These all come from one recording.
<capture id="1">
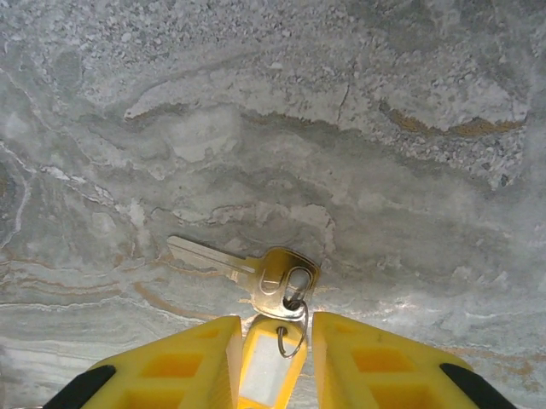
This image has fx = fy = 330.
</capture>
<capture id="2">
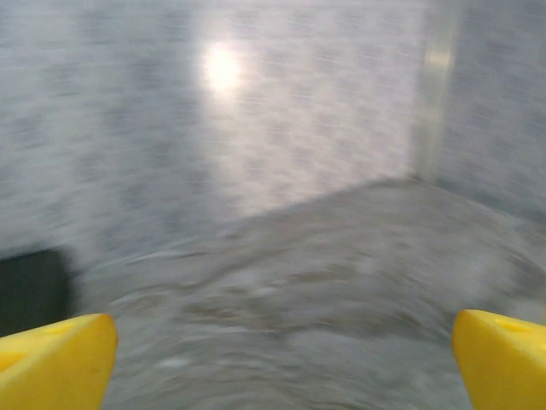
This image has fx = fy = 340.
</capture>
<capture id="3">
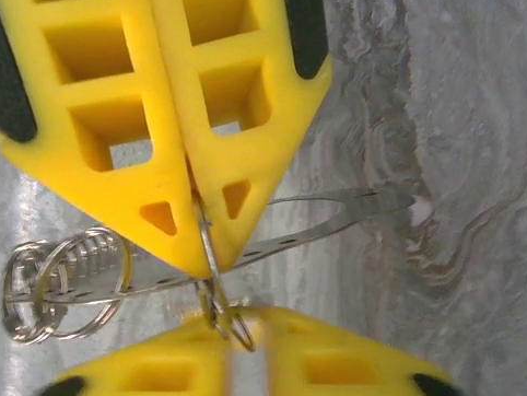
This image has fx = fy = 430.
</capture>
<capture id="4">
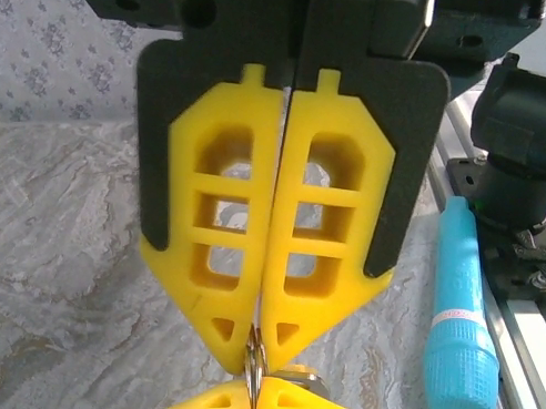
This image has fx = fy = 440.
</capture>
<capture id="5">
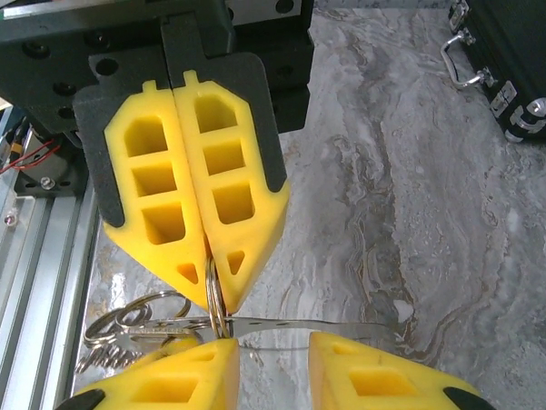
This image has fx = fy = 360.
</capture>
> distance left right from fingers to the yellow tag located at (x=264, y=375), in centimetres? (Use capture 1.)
Estimate: 0.5 cm to the left.
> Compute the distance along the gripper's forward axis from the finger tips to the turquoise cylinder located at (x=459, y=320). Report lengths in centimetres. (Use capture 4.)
17.1 cm ahead.
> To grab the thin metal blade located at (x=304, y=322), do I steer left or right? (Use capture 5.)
Pretty sure it's right.
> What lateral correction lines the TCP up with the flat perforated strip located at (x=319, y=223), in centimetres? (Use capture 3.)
Just about 4.8 cm to the right.
